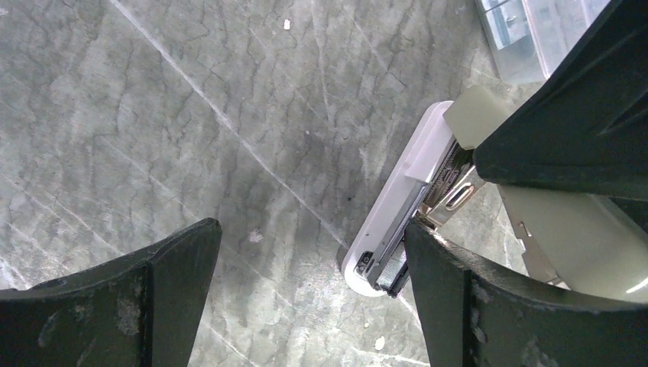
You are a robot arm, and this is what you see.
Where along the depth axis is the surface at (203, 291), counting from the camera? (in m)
Depth: 0.130 m.
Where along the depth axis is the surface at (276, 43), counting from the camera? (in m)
Depth: 0.147 m.
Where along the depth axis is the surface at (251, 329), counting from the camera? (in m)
Depth: 0.166 m.
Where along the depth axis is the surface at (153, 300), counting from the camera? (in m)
Depth: 0.092 m.
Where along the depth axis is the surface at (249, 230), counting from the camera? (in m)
Depth: 0.158 m.
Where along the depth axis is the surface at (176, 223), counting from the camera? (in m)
Depth: 0.149 m.
